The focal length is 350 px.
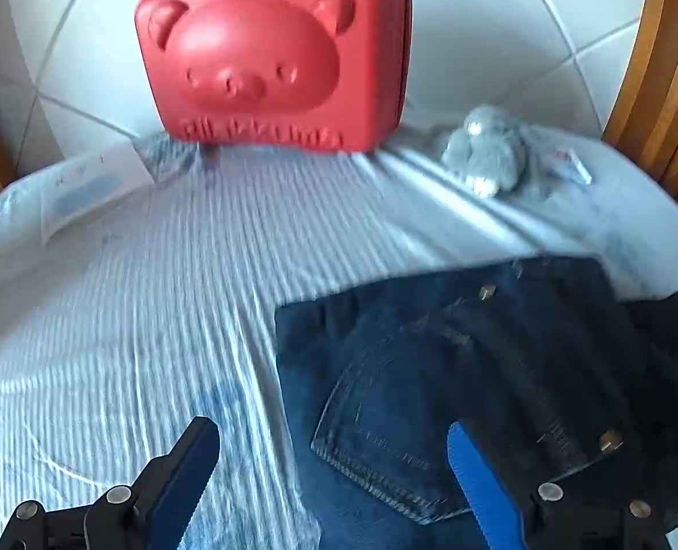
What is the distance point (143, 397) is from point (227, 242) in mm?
151

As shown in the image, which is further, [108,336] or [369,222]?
[369,222]

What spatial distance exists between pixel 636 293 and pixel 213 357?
40.5 cm

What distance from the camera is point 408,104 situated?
26.98 inches

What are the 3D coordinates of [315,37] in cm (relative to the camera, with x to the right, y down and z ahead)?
(-1.9, -21.8, 26.9)

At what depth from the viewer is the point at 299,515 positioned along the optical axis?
0.538 feet

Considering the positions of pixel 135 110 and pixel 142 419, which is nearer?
pixel 142 419

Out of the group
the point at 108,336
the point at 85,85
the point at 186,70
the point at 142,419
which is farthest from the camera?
the point at 85,85

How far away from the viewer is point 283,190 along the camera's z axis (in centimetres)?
35.0

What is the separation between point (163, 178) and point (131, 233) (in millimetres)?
93

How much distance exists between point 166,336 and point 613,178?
0.636 meters

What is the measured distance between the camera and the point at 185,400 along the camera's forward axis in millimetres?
208

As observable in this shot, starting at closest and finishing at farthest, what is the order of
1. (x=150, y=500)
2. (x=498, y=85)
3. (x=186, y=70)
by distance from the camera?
(x=150, y=500) → (x=186, y=70) → (x=498, y=85)

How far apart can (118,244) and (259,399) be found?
0.227 meters

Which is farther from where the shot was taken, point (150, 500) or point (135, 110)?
point (135, 110)

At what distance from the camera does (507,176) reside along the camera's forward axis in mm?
329

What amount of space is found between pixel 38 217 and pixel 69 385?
0.294m

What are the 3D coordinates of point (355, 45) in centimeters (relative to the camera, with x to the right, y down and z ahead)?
(1.5, -21.0, 27.3)

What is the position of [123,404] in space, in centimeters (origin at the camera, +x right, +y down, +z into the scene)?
(-15.3, 8.6, 20.4)

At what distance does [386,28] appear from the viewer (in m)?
0.268

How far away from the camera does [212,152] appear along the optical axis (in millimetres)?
408

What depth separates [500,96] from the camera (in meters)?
0.665

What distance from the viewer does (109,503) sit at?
0.183 feet
